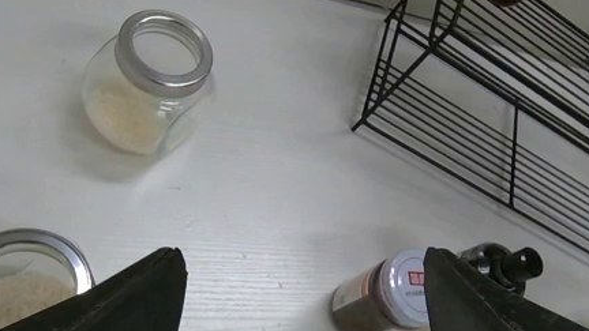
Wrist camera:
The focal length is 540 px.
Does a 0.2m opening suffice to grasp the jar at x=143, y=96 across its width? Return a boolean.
true
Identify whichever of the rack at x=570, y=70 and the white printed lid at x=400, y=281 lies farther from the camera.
the rack
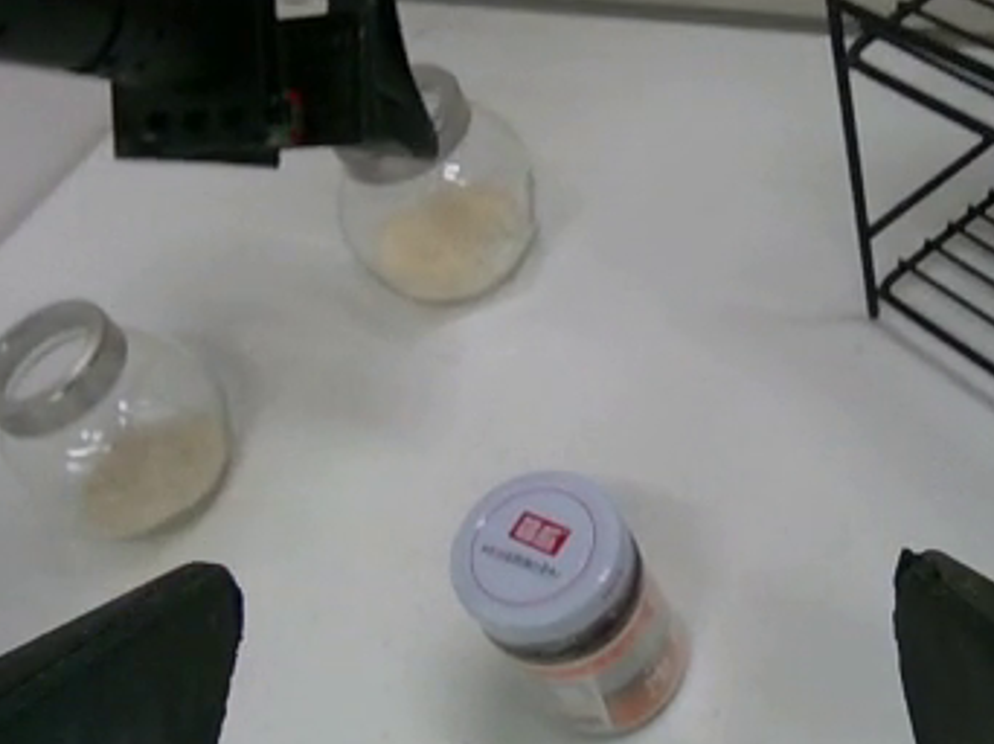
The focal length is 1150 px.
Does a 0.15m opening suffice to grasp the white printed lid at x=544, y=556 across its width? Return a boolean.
true
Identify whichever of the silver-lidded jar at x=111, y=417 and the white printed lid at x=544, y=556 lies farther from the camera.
the silver-lidded jar
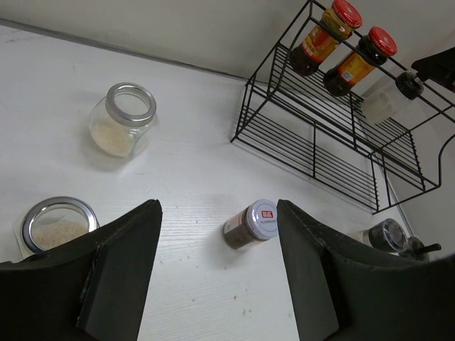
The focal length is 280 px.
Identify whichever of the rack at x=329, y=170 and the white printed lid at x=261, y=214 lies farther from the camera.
the rack
